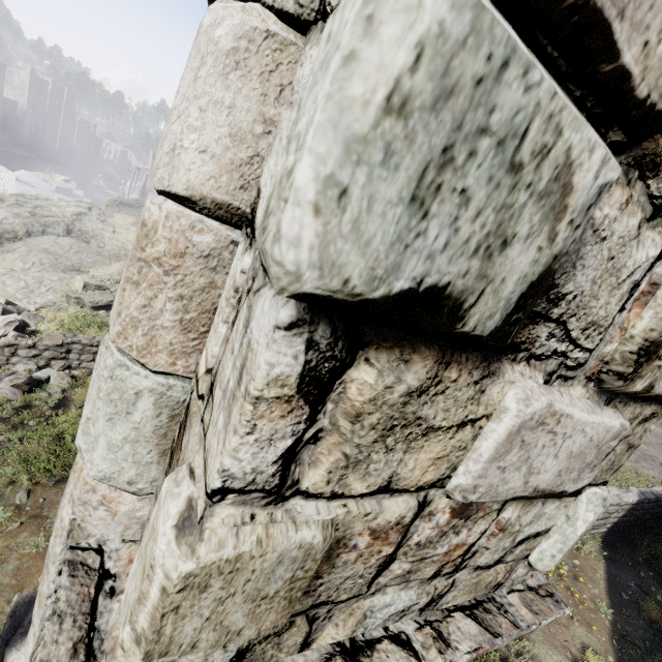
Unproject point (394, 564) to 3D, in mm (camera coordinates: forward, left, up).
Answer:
(1424, -274, -1003)

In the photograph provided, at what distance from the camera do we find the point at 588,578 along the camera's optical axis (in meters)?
4.98

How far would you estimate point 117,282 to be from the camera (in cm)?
1193

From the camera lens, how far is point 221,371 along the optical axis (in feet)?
3.27

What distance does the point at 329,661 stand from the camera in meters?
1.47

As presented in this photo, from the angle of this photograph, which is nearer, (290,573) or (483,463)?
(290,573)

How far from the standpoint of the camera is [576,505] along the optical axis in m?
1.99

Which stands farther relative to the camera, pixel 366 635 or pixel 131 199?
pixel 131 199

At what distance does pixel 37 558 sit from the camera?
338 cm

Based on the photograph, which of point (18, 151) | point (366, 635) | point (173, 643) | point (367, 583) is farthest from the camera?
point (18, 151)

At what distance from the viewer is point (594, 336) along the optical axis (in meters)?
1.23

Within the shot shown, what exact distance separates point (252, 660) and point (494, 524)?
124 cm

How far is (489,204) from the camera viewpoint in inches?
26.1

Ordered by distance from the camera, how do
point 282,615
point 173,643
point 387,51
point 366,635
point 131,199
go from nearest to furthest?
point 387,51 → point 173,643 → point 282,615 → point 366,635 → point 131,199

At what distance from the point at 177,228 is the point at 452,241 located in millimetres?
922

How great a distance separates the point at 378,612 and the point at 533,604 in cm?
139

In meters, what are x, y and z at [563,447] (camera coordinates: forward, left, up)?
(1.40, -0.98, -0.49)

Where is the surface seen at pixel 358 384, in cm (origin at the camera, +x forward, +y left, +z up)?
(87, -7, -14)

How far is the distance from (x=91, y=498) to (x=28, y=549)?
124 inches

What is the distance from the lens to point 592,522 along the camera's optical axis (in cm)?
205

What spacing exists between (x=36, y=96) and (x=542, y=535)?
282ft

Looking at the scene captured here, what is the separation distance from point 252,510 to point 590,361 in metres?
1.35

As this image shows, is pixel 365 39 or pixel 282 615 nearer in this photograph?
pixel 365 39
